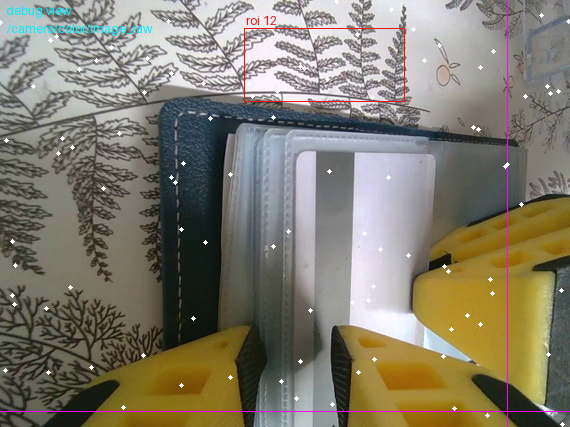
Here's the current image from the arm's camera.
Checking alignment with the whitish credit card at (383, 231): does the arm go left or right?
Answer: Right.
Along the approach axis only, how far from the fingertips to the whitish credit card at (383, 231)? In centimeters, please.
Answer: 2.3 cm.
